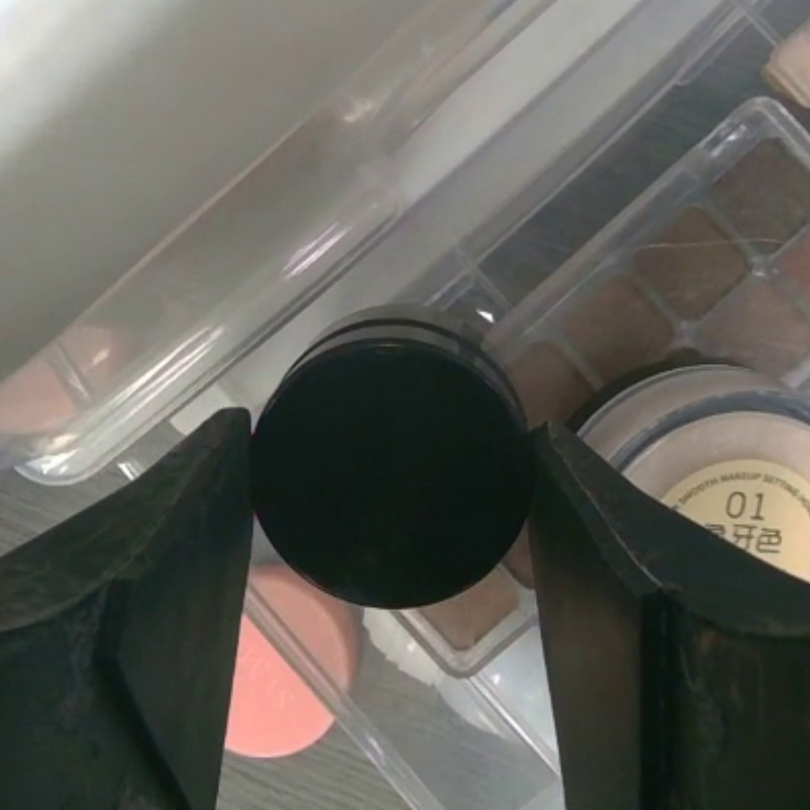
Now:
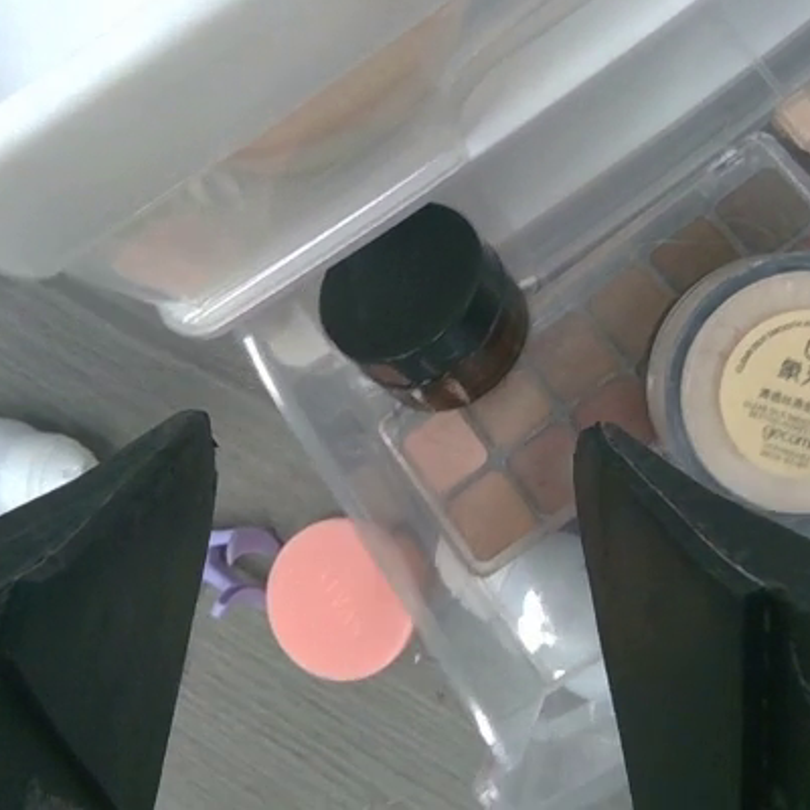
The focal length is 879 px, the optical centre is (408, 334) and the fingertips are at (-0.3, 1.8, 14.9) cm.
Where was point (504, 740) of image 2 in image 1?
out of view
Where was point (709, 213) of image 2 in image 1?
[703, 200]
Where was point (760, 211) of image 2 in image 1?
[763, 197]
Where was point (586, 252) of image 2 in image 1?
[555, 267]
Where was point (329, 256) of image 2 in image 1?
[240, 341]
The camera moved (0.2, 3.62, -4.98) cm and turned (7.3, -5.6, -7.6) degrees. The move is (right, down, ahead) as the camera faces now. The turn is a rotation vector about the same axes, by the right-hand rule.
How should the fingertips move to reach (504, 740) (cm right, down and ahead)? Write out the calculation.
In image 1: out of view, so can't triangulate
Depth by eye: about 24.4 cm
Right of the camera = (x - centre x) * depth / focal length = (504 - 408) * 24.4 / 879 = 2.7 cm
Down from the camera = (y - centre y) * depth / focal length = (740 - 334) * 24.4 / 879 = 11.3 cm
From the fingertips = (right, down, depth) - fingertips = (2.7, 11.3, 24.4) - (-0.3, 1.8, 14.9) = (3.0, 9.5, 9.5) cm
Between the fingers? no
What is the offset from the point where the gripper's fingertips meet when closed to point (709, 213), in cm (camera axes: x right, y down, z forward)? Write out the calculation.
In image 1: (703, 200)
Lens distortion: small
Corrected for the turn = (703, 200) rotated by (-7.3, 5.6, 7.6) degrees = (807, 357)
Disparity in y = 357 - 213 = 144 px
Pixels from centre = 357 - 334 = 23 px
Depth = (focal length * move down - pixels from centre * move ahead) / disparity = (879 * 3.62 - 23 * (-4.98)) / 144 = (3181.98 - (-114.54)) / 144 = 3296.52 / 144 = 22.9 cm
Right of the camera = (x - centre x) * depth / focal length = (709 - 408) * 22.9 / 879 = 7.8 cm
Down from the camera = (y - centre y) * depth / focal length = (213 - 334) * 22.9 / 879 = -3.2 cm
From the fingertips = (right, down, depth) - fingertips = (7.8, -3.2, 22.9) - (-0.3, 1.8, 14.9) = (8.1, -5.0, 8.0) cm
Between the fingers? no
